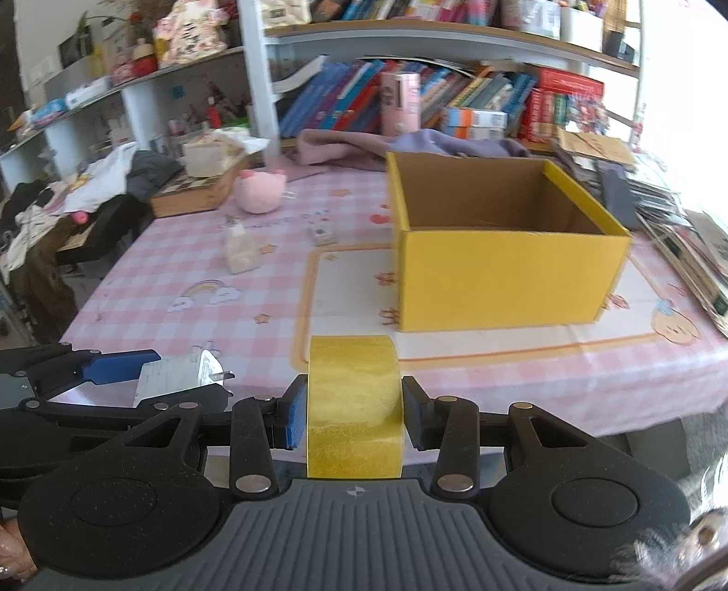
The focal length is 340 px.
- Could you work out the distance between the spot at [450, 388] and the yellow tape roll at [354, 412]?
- 19.6 cm
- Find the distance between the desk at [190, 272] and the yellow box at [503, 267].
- 40.6 cm
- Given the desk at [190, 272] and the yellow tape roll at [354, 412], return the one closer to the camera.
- The yellow tape roll
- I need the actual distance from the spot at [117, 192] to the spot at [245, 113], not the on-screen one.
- 40.2 cm
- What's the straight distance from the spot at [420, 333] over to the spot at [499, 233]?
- 13.3 cm
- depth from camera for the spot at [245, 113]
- 80.9 cm
